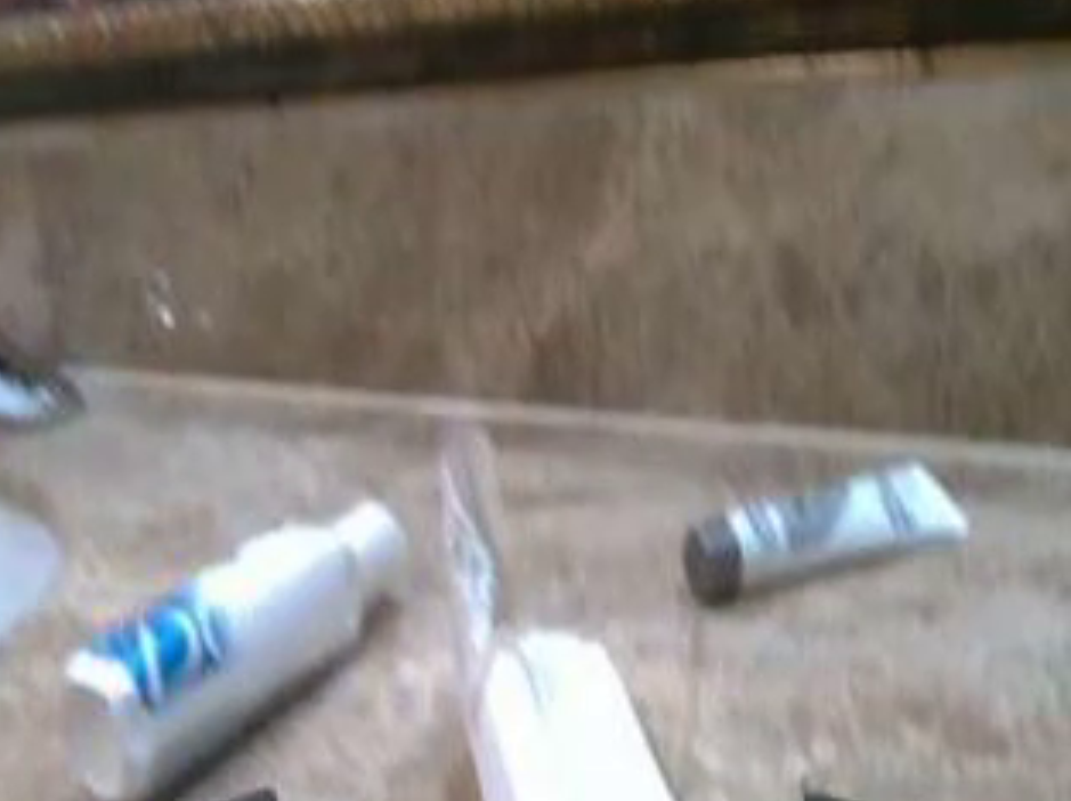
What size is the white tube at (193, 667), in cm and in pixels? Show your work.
Physical span ≈ 13.8 cm
Endpoints: (73, 754), (396, 523)
Apparent span = √((396 - 73)² + (754 - 523)²) = 397 px
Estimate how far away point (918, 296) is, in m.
0.491
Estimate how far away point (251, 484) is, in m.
0.566
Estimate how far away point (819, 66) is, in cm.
49.0
